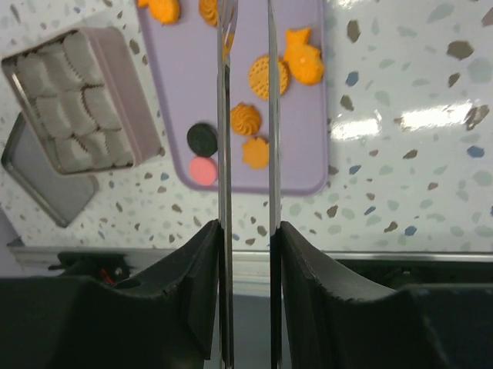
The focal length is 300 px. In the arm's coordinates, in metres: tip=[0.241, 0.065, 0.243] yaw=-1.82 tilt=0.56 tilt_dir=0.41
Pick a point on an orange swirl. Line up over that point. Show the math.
Orange swirl: pixel (245, 117)
Where the gripper would land: (324, 122)
Error right in the image ≈ -0.093 m
Error up in the image ≈ 0.002 m
Image right, in the arm's axes = (cos(yaw), sin(yaw)) = (cos(-1.82), sin(-1.82)) = (-0.247, -0.969)
Image up, in the arm's axes = (-sin(yaw), cos(yaw)) = (0.969, -0.247)
Move = error right * image right + error up * image up = -0.093 * (-0.247, -0.969) + 0.002 * (0.969, -0.247) = (0.025, 0.090) m
Target = tip + move = (0.241, 0.065) + (0.025, 0.090) = (0.266, 0.155) m
Length of the move = sqrt(0.025^2 + 0.090^2) = 0.093 m
Lined up already (within 0.02 m)? 0.093 >= 0.02, so no
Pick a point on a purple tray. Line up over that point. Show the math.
Purple tray: pixel (182, 51)
Where the gripper would land: (324, 122)
Error right in the image ≈ -0.180 m
Error up in the image ≈ 0.075 m
Image right, in the arm's axes = (cos(yaw), sin(yaw)) = (cos(-1.82), sin(-1.82)) = (-0.247, -0.969)
Image up, in the arm's axes = (-sin(yaw), cos(yaw)) = (0.969, -0.247)
Move = error right * image right + error up * image up = -0.180 * (-0.247, -0.969) + 0.075 * (0.969, -0.247) = (0.117, 0.156) m
Target = tip + move = (0.241, 0.065) + (0.117, 0.156) = (0.358, 0.221) m
Length of the move = sqrt(0.117^2 + 0.156^2) = 0.195 m
Lined up already (within 0.02 m)? 0.195 >= 0.02, so no
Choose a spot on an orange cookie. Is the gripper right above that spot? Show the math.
Orange cookie: pixel (256, 149)
Where the gripper would land: (324, 122)
Error right in the image ≈ -0.079 m
Error up in the image ≈ -0.038 m
Image right, in the arm's axes = (cos(yaw), sin(yaw)) = (cos(-1.82), sin(-1.82)) = (-0.247, -0.969)
Image up, in the arm's axes = (-sin(yaw), cos(yaw)) = (0.969, -0.247)
Move = error right * image right + error up * image up = -0.079 * (-0.247, -0.969) + (-0.038) * (0.969, -0.247) = (-0.017, 0.086) m
Target = tip + move = (0.241, 0.065) + (-0.017, 0.086) = (0.224, 0.151) m
Length of the move = sqrt((-0.017)^2 + 0.086^2) = 0.088 m
Lined up (within 0.02 m)? 0.088 >= 0.02, so no
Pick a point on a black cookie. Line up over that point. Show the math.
Black cookie: pixel (202, 134)
Where the gripper would land: (324, 122)
Error right in the image ≈ -0.154 m
Error up in the image ≈ -0.026 m
Image right, in the arm's axes = (cos(yaw), sin(yaw)) = (cos(-1.82), sin(-1.82)) = (-0.247, -0.969)
Image up, in the arm's axes = (-sin(yaw), cos(yaw)) = (0.969, -0.247)
Move = error right * image right + error up * image up = -0.154 * (-0.247, -0.969) + (-0.026) * (0.969, -0.247) = (0.013, 0.156) m
Target = tip + move = (0.241, 0.065) + (0.013, 0.156) = (0.254, 0.221) m
Length of the move = sqrt(0.013^2 + 0.156^2) = 0.157 m
Lined up already (within 0.02 m)? 0.157 >= 0.02, so no
